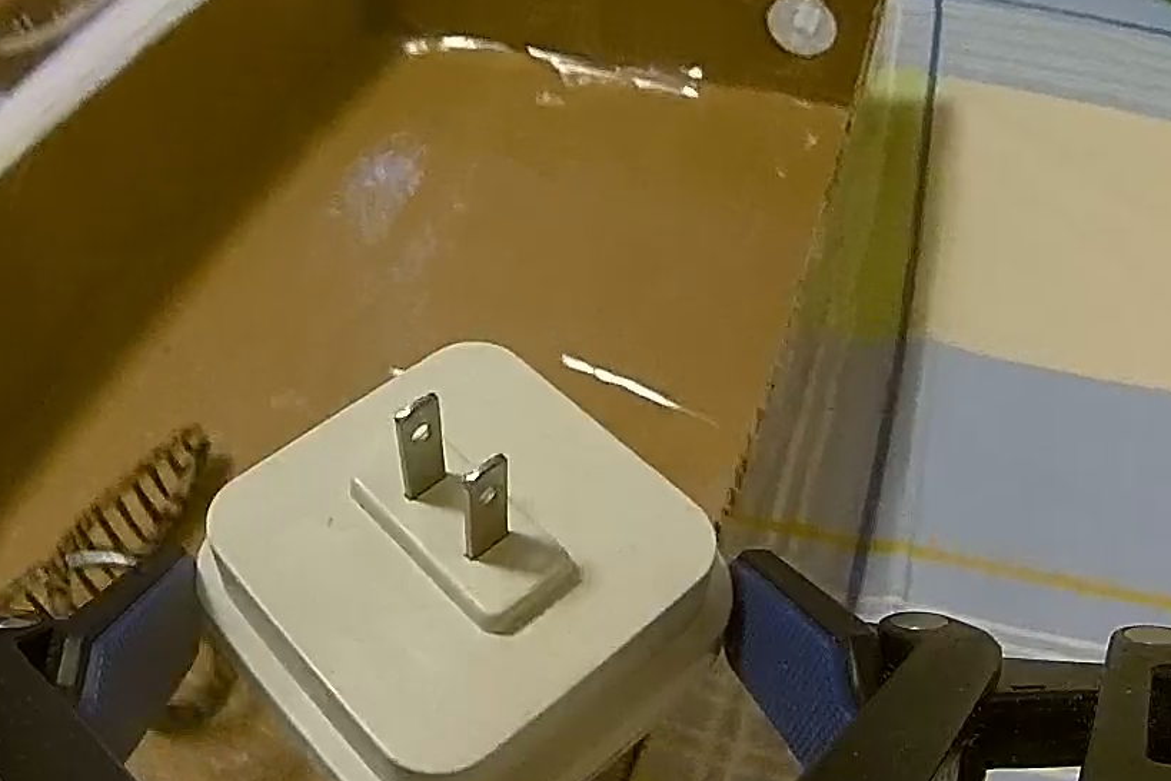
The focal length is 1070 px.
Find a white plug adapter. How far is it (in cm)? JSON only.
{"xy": [471, 595], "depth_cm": 11.6}
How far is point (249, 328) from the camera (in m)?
0.319
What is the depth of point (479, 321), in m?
0.308
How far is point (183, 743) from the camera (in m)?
0.223
